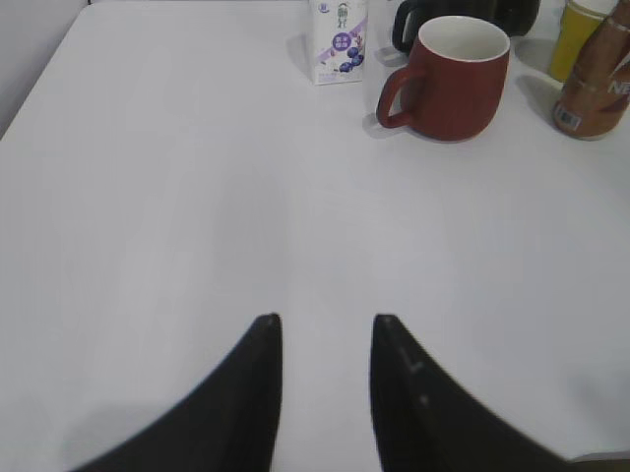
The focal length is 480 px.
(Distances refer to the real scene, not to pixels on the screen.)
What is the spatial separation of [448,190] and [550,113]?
0.529 ft

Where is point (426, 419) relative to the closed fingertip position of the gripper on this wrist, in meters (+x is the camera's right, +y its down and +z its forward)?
(0.014, -0.005, -0.046)

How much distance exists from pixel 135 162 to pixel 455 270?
0.933 ft

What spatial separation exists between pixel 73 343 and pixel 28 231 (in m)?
0.114

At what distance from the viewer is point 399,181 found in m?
0.415

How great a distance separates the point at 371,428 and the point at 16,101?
484 millimetres

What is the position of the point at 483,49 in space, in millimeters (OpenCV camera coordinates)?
(152, -153, 439)

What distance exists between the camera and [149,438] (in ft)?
0.224

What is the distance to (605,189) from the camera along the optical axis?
0.410 m

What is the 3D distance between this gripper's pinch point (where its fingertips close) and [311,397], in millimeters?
186

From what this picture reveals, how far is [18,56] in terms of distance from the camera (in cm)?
51.0

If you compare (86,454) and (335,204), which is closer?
(86,454)

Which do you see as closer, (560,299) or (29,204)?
(560,299)

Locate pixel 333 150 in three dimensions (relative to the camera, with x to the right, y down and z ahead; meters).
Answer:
(0.016, -0.063, 0.441)

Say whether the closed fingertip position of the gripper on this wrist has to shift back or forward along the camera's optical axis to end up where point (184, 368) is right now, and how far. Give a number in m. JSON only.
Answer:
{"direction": "forward", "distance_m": 0.183}

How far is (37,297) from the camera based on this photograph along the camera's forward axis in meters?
0.336

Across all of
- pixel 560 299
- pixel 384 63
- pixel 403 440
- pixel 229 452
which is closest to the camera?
pixel 229 452

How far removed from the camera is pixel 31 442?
273mm

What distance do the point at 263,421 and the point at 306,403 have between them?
21.2 cm

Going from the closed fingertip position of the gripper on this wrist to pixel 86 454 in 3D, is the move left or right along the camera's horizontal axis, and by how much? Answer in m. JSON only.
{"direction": "left", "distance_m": 0.129}

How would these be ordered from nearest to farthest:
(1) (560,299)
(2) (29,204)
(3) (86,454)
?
(3) (86,454)
(1) (560,299)
(2) (29,204)

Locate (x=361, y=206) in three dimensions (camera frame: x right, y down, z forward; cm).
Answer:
(3.8, -1.0, 39.5)

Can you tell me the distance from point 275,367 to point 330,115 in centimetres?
39.8

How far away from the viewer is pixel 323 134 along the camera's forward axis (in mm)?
456

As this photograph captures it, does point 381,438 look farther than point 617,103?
No

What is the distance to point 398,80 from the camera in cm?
40.6

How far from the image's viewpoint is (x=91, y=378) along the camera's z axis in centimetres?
29.8
